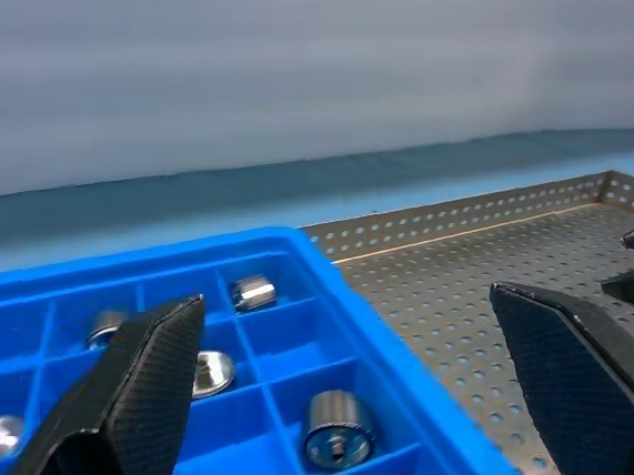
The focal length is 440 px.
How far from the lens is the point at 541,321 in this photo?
85 mm

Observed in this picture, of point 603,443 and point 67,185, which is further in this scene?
point 67,185

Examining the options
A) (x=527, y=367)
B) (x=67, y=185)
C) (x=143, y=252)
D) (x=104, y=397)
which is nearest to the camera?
(x=104, y=397)

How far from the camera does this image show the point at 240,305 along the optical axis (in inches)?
10.84

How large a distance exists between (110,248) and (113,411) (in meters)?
0.385

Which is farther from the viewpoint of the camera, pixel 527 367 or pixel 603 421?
pixel 527 367

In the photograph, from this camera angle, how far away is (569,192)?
19.14 inches

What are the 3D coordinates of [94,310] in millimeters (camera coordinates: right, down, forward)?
(-137, 45, 265)

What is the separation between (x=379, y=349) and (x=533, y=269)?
0.779ft

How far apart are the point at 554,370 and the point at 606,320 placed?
0.042 feet

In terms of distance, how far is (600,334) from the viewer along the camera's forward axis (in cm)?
7.3

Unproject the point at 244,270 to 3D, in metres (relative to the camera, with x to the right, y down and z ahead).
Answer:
(-0.050, 0.023, 0.301)

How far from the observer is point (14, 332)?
0.253m

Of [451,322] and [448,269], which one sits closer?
[451,322]

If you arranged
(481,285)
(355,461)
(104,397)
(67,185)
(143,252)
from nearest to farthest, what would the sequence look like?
(104,397), (355,461), (143,252), (481,285), (67,185)

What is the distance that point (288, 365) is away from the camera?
0.864 feet

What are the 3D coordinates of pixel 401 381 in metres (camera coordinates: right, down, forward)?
(0.037, 0.063, 0.190)

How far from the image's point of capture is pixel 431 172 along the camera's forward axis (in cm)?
60.3

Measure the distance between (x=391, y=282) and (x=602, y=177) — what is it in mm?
317

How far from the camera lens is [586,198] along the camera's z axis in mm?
500

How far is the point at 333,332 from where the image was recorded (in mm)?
251

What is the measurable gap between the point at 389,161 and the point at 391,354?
0.475 metres

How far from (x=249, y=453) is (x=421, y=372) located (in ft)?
0.303
